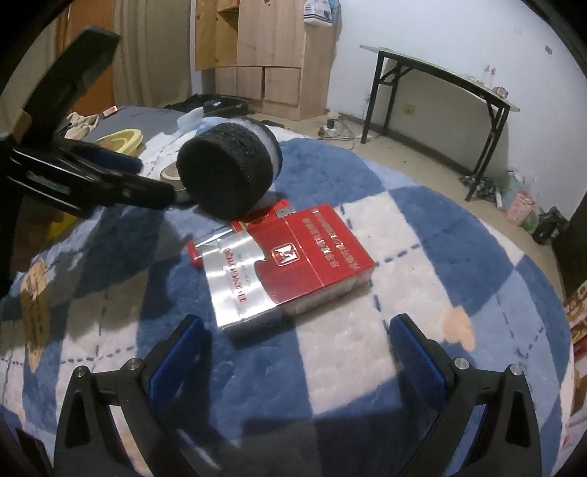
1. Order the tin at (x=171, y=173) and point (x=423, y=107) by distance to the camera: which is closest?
tin at (x=171, y=173)
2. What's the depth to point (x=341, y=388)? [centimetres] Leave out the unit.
11.4
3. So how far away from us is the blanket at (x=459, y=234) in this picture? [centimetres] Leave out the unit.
17.8
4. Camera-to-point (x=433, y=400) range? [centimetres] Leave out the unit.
6.5
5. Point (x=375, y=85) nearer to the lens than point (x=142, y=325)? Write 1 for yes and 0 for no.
0
